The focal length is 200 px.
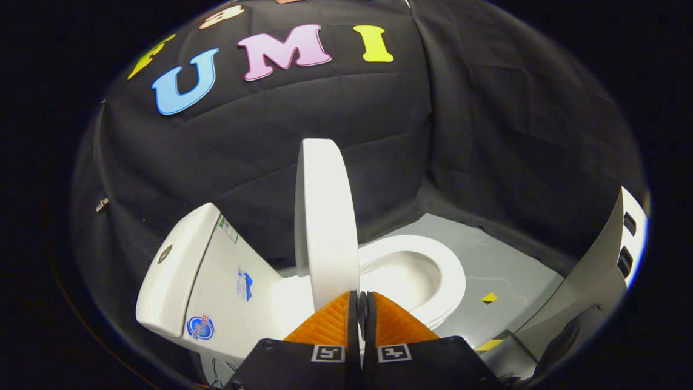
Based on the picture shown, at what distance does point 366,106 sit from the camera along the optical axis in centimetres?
80.0

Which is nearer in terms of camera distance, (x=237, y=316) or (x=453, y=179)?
(x=237, y=316)

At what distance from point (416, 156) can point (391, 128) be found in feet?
0.877

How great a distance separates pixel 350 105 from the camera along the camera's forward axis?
0.768 m

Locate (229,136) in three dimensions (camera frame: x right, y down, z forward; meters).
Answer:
(-0.438, -0.258, 0.621)

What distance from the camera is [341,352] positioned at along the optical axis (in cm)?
5.7

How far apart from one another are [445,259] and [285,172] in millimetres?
680

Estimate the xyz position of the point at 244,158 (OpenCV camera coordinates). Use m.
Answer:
(-0.396, -0.168, 0.686)

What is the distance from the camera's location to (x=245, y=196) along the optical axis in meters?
0.752

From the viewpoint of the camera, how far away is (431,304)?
13.24 inches

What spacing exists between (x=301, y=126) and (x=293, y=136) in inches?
2.19

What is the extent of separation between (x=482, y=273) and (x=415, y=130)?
35.12 inches

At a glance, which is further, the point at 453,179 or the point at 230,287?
the point at 453,179

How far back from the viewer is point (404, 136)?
960mm

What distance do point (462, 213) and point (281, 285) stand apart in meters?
1.090

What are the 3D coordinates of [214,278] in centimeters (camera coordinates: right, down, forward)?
(-22.2, 14.7, 24.4)

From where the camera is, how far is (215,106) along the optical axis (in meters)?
0.544

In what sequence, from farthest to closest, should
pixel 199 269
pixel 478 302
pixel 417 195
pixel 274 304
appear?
pixel 417 195 > pixel 478 302 > pixel 274 304 > pixel 199 269

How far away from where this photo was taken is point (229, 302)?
23.8cm

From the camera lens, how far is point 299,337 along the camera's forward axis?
0.074 metres

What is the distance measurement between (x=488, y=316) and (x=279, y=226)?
3.398 feet

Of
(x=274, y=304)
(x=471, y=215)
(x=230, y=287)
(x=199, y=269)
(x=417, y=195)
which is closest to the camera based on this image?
(x=199, y=269)

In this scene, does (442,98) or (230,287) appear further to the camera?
(442,98)
